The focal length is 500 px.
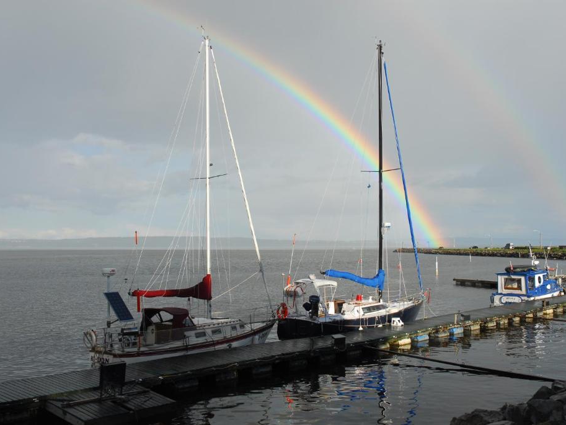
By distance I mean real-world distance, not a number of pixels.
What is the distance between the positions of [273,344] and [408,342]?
9.09 m

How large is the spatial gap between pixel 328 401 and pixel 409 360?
8866 mm

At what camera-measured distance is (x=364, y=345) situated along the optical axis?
28.9 meters

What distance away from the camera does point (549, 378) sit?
2252 cm

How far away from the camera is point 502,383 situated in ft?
74.5

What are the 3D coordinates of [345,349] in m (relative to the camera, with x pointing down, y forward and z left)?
(7.54, 27.61, -3.45)

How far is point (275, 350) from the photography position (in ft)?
86.0

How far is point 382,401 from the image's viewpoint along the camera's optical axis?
20607mm

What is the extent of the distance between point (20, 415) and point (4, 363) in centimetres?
1448

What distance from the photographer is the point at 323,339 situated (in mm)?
28980

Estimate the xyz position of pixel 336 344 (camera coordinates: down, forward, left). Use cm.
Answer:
(714, 2726, -293)

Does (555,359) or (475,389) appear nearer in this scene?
(475,389)

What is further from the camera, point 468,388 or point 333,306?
point 333,306

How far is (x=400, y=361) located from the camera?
2772 cm

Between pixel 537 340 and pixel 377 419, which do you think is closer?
pixel 377 419

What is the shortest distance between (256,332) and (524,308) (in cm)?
2690

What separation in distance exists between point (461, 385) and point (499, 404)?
9.44ft

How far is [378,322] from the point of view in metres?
34.3

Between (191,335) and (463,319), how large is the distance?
20.6 m

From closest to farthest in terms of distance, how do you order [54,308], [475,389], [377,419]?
[377,419] < [475,389] < [54,308]

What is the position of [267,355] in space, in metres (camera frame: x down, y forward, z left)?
(7.13, 25.18, 0.77)

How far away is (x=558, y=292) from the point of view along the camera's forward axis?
175ft

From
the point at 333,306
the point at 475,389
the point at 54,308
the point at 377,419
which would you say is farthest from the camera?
the point at 54,308
